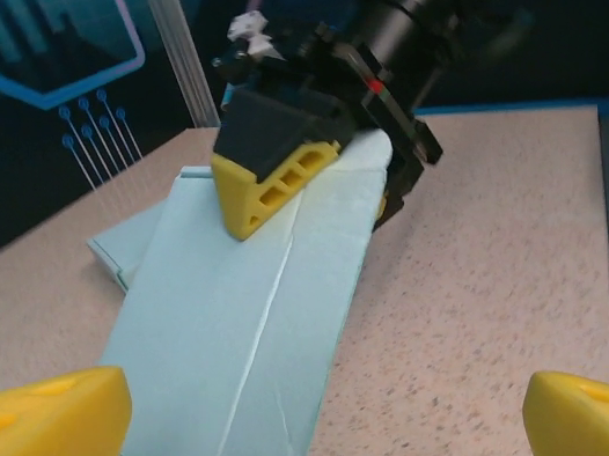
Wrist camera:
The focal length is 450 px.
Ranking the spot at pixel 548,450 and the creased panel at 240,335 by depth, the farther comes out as the creased panel at 240,335.
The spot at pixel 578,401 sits 7cm from the camera.
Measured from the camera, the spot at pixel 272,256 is 20cm away.
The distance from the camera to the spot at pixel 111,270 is 43cm.
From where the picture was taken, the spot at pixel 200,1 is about 80cm away.
